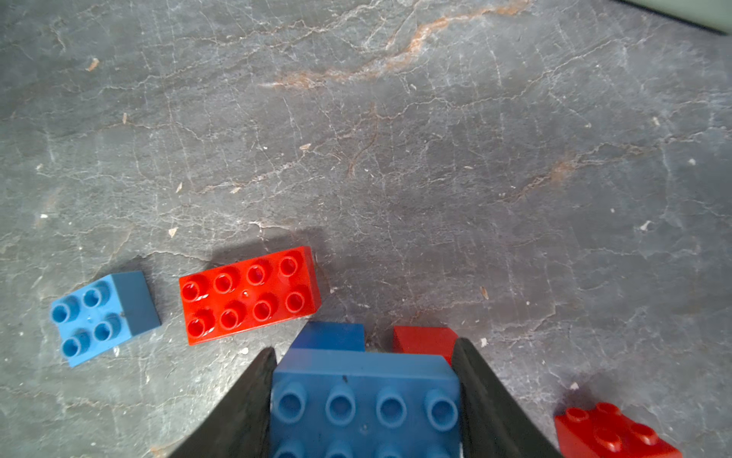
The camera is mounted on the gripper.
What's the depth of the long blue studded plastic brick at [365, 395] in this frame? [mm] No need to be exact. Number only. Answer: 80
From where this photo was taken, how far away is the surface at [310, 435]? [mm] No need to be exact. Number only. Answer: 75
how about the surface at [59, 385], is it farther than 60 millimetres from the camera
True or false? Answer: true
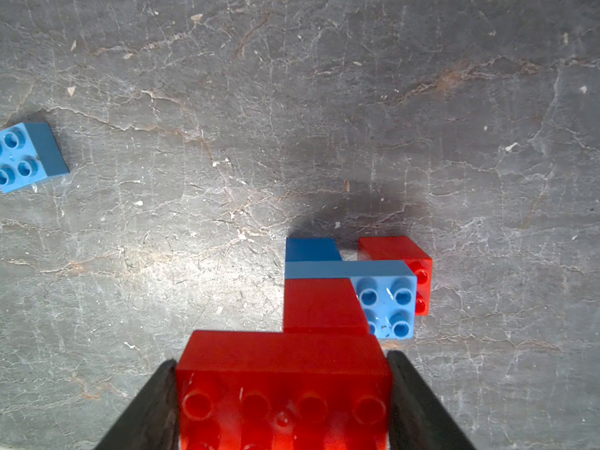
What's the depth of the loose light-blue four-stud brick at [20, 156] in this frame? [mm] No need to be exact. Number only. Answer: 166
From where this photo was taken, how far away is the giraffe at [324, 311]? [mm] No need to be exact. Number only. Answer: 119
how about the surface at [42, 72], is it farther than 100 millimetres from the camera
True or false? Answer: true
